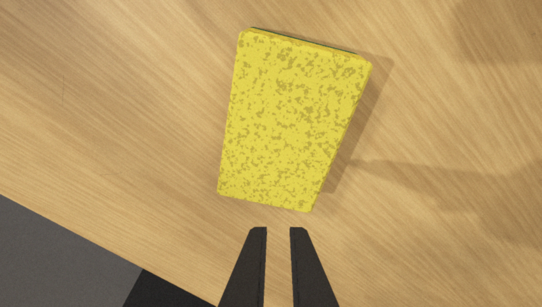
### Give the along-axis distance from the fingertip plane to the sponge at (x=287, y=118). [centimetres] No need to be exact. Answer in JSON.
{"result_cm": 5}

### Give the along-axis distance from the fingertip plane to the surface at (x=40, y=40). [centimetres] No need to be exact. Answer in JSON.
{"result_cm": 8}

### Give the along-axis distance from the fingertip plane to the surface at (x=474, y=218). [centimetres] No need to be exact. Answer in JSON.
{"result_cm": 7}

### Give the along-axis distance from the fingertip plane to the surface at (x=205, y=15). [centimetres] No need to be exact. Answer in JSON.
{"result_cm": 8}

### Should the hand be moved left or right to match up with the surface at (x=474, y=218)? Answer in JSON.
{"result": "right"}

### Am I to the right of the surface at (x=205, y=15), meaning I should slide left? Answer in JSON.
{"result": true}

